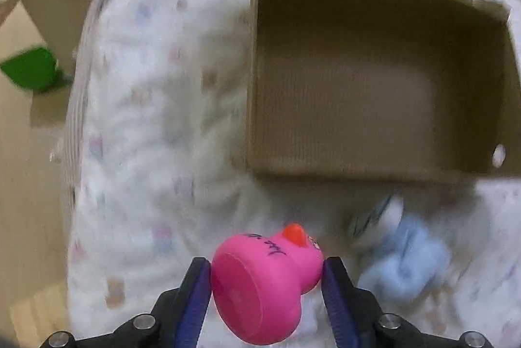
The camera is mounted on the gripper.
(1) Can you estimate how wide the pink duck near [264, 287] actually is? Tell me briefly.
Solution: From the image, the width of the pink duck near [264, 287] is estimated at 0.041 m.
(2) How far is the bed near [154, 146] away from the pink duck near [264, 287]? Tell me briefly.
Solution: The distance of the bed near [154, 146] from the pink duck near [264, 287] is about 0.240 m.
